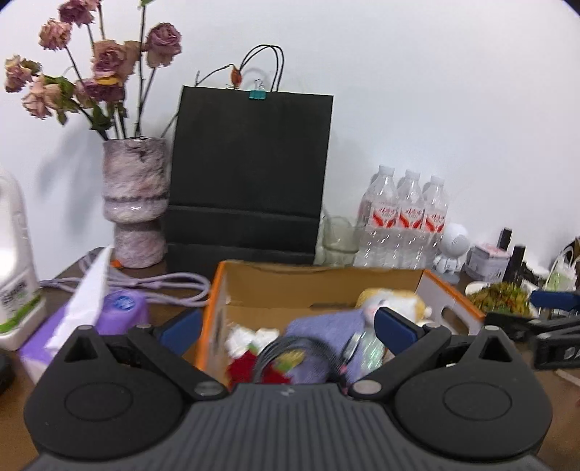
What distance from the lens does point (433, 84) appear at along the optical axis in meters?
0.468

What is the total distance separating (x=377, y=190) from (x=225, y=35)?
446 millimetres

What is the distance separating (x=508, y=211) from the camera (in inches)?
22.87

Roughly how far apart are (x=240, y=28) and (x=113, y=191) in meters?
0.403

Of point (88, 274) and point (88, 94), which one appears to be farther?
point (88, 94)

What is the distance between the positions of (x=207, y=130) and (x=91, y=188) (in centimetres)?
35.6

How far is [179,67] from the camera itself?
436 mm

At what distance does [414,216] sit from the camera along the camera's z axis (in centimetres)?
51.1

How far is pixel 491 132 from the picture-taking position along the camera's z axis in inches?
19.93

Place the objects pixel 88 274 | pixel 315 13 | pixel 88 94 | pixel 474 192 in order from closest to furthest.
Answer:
pixel 88 274, pixel 88 94, pixel 315 13, pixel 474 192

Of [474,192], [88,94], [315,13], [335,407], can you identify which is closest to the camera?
[335,407]

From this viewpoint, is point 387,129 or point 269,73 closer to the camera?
point 269,73

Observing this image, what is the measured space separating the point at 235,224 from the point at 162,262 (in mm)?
186

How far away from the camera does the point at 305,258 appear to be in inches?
18.08

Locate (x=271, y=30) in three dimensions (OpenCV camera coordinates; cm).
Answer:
(-3.4, -42.7, 42.2)

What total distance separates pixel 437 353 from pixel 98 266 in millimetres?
278

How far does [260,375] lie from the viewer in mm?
197

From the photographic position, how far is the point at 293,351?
0.214 m

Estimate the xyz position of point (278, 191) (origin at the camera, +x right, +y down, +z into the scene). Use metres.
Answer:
(-0.015, -0.082, 0.425)

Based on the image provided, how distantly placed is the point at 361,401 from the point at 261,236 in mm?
399

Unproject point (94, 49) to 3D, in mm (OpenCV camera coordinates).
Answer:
(-273, -274, 231)

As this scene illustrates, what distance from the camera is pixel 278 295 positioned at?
395 mm
